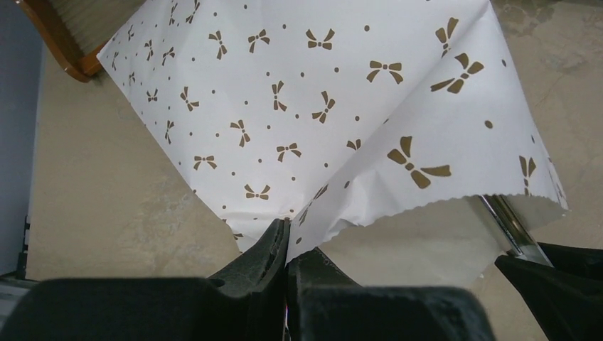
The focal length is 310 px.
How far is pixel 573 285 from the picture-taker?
19.5 cm

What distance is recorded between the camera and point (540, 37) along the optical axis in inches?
13.68

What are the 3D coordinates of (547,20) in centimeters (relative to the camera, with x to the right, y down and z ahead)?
(27.7, -17.5, 34.6)

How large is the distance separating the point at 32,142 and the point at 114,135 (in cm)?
12.0

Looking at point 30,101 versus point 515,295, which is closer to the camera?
point 515,295

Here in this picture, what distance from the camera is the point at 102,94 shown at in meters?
0.382

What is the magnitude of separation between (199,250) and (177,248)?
0.094 ft

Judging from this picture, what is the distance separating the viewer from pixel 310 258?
9.4cm

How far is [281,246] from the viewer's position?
10.4cm

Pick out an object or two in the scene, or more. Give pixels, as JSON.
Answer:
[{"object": "bag", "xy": [299, 92]}]

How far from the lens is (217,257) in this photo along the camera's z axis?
382mm

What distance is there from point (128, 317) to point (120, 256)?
1.416 feet

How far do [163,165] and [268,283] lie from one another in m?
0.354

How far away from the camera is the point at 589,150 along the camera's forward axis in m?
0.350

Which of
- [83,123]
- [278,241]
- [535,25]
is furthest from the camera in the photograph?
[83,123]

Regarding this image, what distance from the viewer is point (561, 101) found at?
34.9cm

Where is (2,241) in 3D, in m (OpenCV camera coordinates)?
(-0.400, 0.089, 0.401)

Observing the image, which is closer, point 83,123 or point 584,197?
point 584,197
